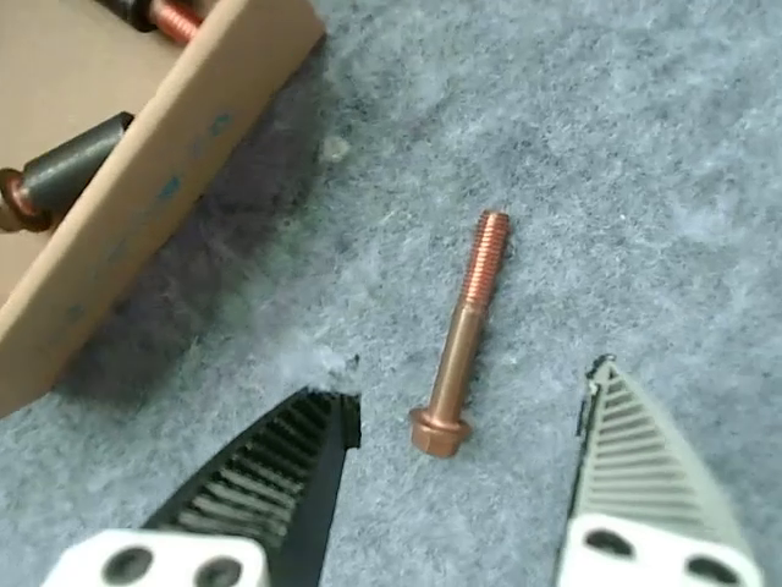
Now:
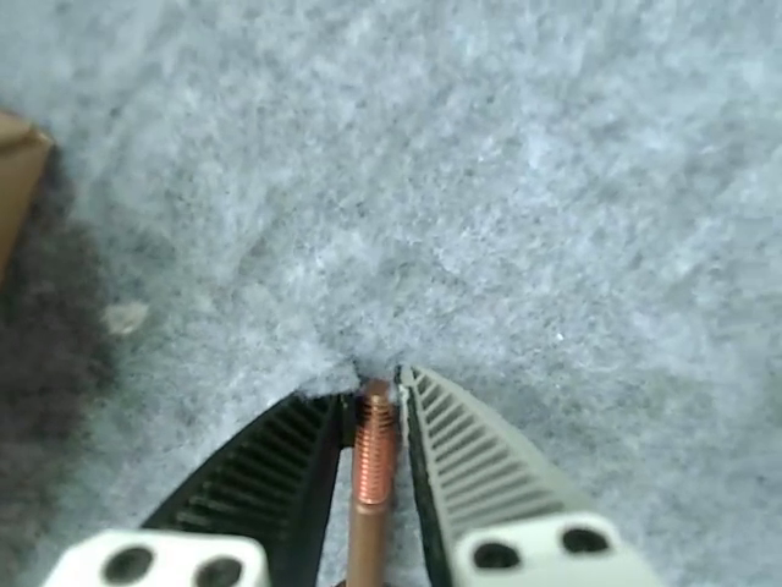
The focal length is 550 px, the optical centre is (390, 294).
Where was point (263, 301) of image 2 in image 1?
[425, 154]
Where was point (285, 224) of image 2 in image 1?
[454, 101]
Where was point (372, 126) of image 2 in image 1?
[522, 45]
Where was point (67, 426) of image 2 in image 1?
[255, 240]
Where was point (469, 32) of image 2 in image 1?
out of view
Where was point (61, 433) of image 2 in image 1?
[247, 248]
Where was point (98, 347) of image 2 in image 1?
[301, 177]
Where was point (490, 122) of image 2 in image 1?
[595, 52]
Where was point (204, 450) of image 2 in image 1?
[348, 276]
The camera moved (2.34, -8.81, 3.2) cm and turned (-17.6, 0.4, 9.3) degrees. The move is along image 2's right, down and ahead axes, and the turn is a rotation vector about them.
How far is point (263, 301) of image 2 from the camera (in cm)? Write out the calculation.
Match in image 1: (425, 154)
Lens distortion: small
Without the rotation = (425, 154) rotated by (17.6, -0.4, -9.3) degrees = (384, -52)
Disparity in y = -52 - 301 = -353 px
Pixels from centre = -52 - 294 = -346 px
Depth = (focal length * move down - pixels from centre * move ahead) / disparity = (550 * (-8.81) - (-346) * 3.2) / (-353) = (-4845.5 - (-1107.2)) / (-353) = -3738.3 / (-353) = 10.6 cm
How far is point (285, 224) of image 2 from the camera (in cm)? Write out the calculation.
Match in image 1: (454, 101)
Lens distortion: small
Without the rotation = (454, 101) rotated by (17.6, -0.4, -9.3) degrees = (408, -128)
Disparity in y = -128 - 224 = -352 px
Pixels from centre = -128 - 294 = -422 px
Depth = (focal length * move down - pixels from centre * move ahead) / disparity = (550 * (-8.81) - (-422) * 3.2) / (-352) = (-4845.5 - (-1350.4)) / (-352) = -3495.1 / (-352) = 9.9 cm
